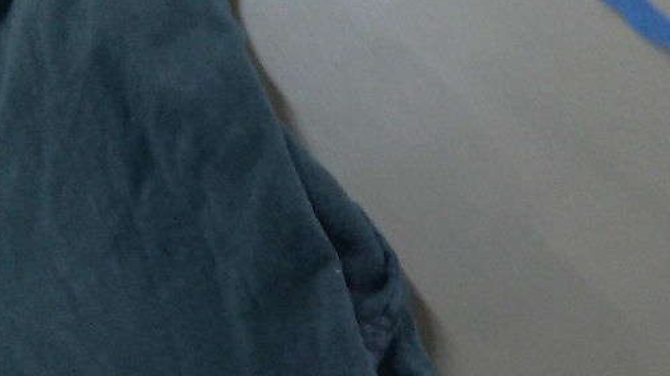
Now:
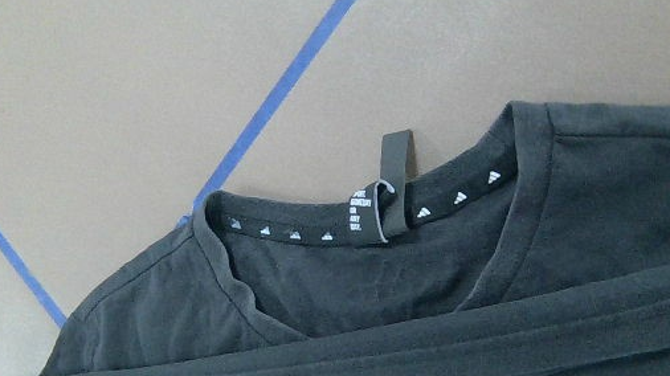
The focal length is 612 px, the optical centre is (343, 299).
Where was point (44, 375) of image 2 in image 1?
out of view
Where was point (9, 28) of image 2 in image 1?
out of view
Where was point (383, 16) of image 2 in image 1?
out of view
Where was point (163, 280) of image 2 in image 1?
out of view
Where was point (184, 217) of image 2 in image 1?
out of view
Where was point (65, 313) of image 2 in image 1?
out of view
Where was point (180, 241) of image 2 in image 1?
out of view
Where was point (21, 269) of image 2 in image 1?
out of view
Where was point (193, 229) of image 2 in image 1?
out of view
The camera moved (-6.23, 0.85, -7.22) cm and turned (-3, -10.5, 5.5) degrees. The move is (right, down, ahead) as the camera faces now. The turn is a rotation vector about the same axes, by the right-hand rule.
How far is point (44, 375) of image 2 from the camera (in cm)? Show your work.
In image 1: out of view, so can't triangulate
Depth by eye ≈ 43.9 cm
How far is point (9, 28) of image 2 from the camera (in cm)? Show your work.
In image 1: out of view, so can't triangulate
Depth by eye ≈ 44.4 cm
